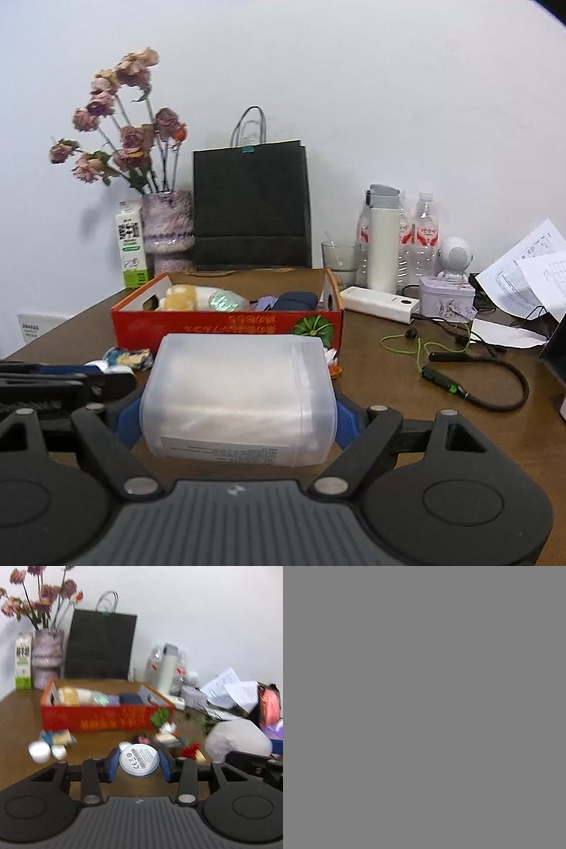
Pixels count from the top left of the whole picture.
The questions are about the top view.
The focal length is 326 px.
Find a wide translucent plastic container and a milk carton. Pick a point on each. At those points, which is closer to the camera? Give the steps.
Wide translucent plastic container: pixel (239, 398), depth ≈ 11.5 cm
Milk carton: pixel (130, 248), depth ≈ 78.4 cm
Comparison: 11.5 < 78.4
Closer to the camera: wide translucent plastic container
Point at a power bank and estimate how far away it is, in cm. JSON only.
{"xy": [377, 302], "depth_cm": 52.7}
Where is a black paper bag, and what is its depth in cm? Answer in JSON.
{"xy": [252, 209], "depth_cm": 65.1}
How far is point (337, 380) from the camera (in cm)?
37.0
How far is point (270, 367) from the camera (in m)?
0.125
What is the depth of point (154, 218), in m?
0.708
